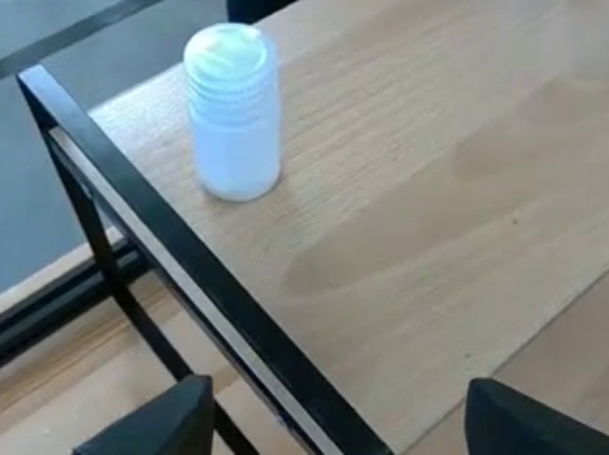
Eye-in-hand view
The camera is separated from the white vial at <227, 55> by 212 mm.
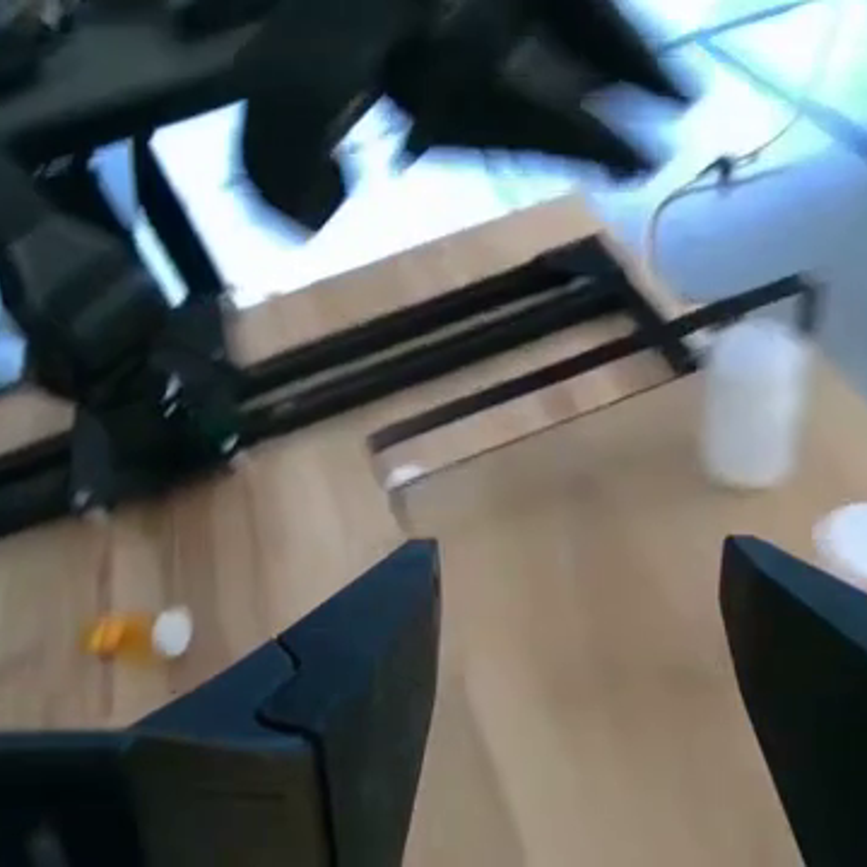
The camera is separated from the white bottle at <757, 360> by 272 mm.
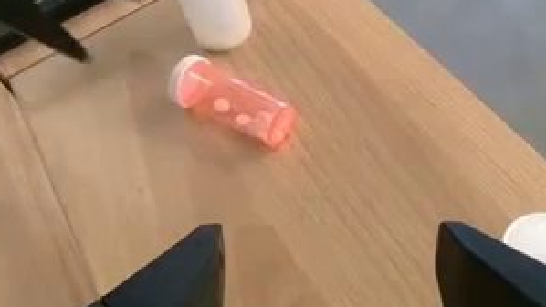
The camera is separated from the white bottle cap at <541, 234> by 179 mm.
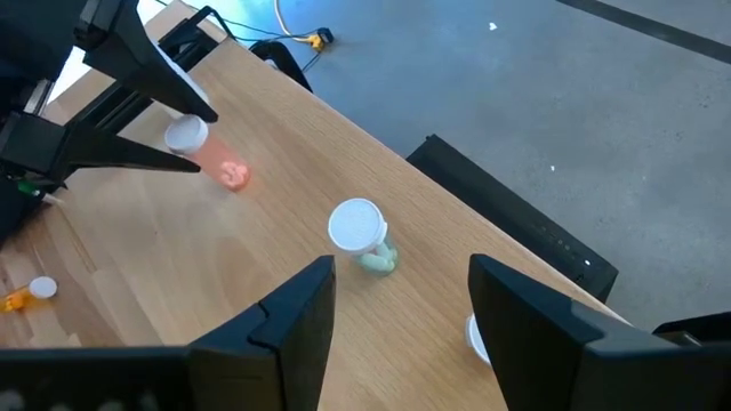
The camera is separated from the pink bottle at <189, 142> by 256 mm.
